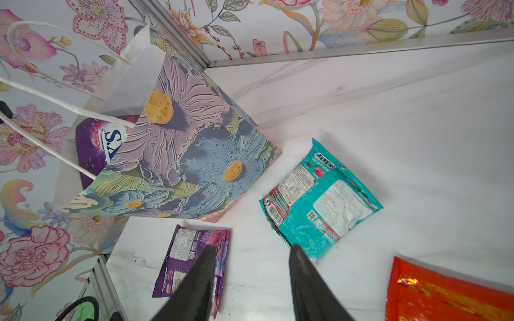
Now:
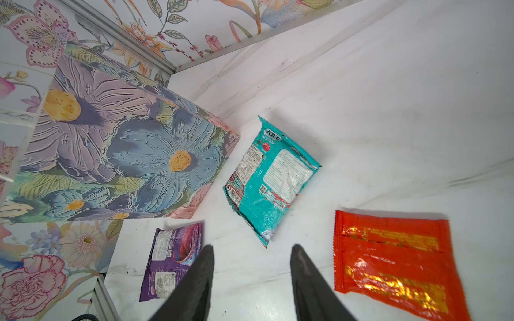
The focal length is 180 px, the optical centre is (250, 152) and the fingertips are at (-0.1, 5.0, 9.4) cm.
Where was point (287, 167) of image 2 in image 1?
[343, 199]
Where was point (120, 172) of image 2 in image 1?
[184, 178]
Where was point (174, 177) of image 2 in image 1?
[223, 186]
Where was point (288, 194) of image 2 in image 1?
[341, 227]
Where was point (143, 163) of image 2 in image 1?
[205, 171]
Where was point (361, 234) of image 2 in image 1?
[422, 288]
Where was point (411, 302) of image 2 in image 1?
out of view
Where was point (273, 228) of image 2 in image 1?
[318, 258]
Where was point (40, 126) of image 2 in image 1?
[138, 127]
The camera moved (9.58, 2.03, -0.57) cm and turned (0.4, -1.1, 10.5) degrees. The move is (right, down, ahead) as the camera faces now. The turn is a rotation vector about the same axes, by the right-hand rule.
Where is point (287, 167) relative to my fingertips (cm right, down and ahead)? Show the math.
Match in image 1: (343, 199)
Lens distortion: small
Without the rotation = (343, 199) rotated by (-0.4, 1.1, -10.5) degrees = (355, 183)
Disparity in x = 355 − 287 = 68 px
Pixels from centre = 355 − 250 = 105 px
Depth = (focal length × move right − pixels from centre × move ahead) ÷ disparity = (180 × 9.58 − 105 × (-0.57)) ÷ 68 = (1724.4 − (-59.85)) ÷ 68 = 1784.25 ÷ 68 = 26.2 cm
Right of the camera ≈ 5.4 cm
Down from the camera ≈ 2.0 cm
From the fingertips = (right, down, depth) − fingertips = (5.4, 2.0, 26.2) − (-0.1, 5.0, 9.4) = (5.5, -3.0, 16.8) cm
Is that point where the fingertips would close? no
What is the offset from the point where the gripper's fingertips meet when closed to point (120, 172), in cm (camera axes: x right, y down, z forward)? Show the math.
Match in image 1: (184, 178)
Lens distortion: small
Without the rotation = (184, 178) rotated by (-0.4, 1.1, -10.5) degrees = (194, 190)
Disparity in x = 194 − 120 = 74 px
Pixels from centre = 194 − 250 = -56 px
Depth = (focal length × move right − pixels from centre × move ahead) ÷ disparity = (180 × 9.58 − (-56) × (-0.57)) ÷ 74 = (1724.4 − 31.92) ÷ 74 = 1692.48 ÷ 74 = 22.9 cm
Right of the camera = (x − centre x) × depth ÷ focal length = (120 − 250) × 22.9 ÷ 180 = -16.5 cm
Down from the camera = (y − centre y) × depth ÷ focal length = (172 − 152) × 22.9 ÷ 180 = 2.5 cm
From the fingertips = (right, down, depth) − fingertips = (-16.5, 2.5, 22.9) − (-0.1, 5.0, 9.4) = (-16.4, -2.5, 13.5) cm
Is that point where the fingertips would close? no
